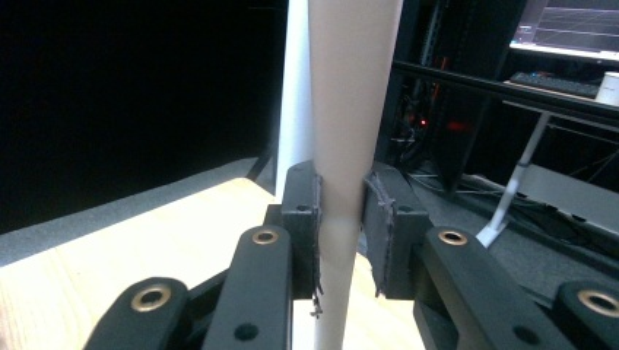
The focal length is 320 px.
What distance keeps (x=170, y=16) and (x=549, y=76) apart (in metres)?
1.37

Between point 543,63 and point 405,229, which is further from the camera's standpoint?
point 543,63

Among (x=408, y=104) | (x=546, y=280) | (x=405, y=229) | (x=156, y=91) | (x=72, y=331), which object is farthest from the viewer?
(x=408, y=104)

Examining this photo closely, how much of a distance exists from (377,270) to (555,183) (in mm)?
1522

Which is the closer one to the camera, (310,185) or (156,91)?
(310,185)

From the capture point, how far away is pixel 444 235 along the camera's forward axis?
0.07m

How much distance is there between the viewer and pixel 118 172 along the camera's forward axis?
1.17 m

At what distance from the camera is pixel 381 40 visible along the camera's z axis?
70 mm

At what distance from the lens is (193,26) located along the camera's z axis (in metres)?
1.13

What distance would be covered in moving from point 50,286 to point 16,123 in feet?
2.61

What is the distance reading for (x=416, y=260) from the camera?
0.08 meters

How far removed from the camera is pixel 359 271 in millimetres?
482

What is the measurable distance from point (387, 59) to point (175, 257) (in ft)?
1.60

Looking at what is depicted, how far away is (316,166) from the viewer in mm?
93

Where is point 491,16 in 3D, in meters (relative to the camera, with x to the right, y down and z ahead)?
(0.762, -0.663, 1.308)

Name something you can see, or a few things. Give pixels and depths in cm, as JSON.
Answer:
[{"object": "lit monitor", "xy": [573, 25], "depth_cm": 104.2}]

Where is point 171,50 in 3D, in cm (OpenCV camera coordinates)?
(-48.3, -44.4, 111.4)

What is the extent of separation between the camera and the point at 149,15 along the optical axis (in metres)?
1.04
